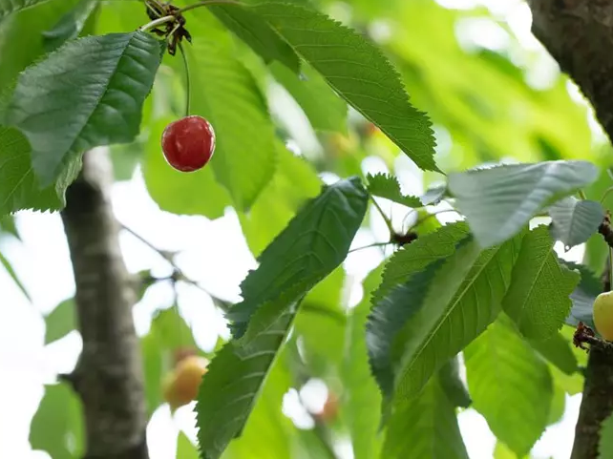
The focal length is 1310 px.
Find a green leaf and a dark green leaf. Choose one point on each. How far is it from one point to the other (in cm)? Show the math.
Green leaf: at (356, 75), depth ≈ 49.2 cm
Dark green leaf: at (83, 98), depth ≈ 43.5 cm
Gap across the image ≈ 9.2 cm
Depth gap = 49.2 − 43.5 = 5.7 cm
Total distance = √(gap across the image² + depth gap²) = √(9.2² + 5.7²) = 10.8 cm
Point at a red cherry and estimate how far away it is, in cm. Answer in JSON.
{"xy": [188, 143], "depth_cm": 55.2}
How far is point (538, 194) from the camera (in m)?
0.389
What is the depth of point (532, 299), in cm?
46.7
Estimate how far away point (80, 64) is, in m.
0.452
